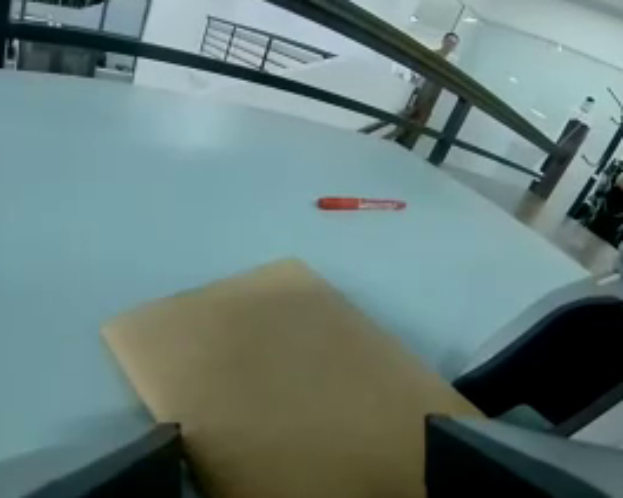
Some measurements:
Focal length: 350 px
Input: I'm trying to tell which is farther from the camera, the point at (515, 64) or the point at (421, 251).
Output: Between the point at (515, 64) and the point at (421, 251), the one lying at greater depth is the point at (515, 64).
Input: From where this photo was taken, how far away is the point at (277, 459), in cm?
Output: From the viewpoint of this photo, the point at (277, 459) is 9.7 cm away.
Input: Depth of the point at (340, 145) from the viewer, in cm?
Output: Along the camera's viewing axis, the point at (340, 145) is 59.4 cm out.
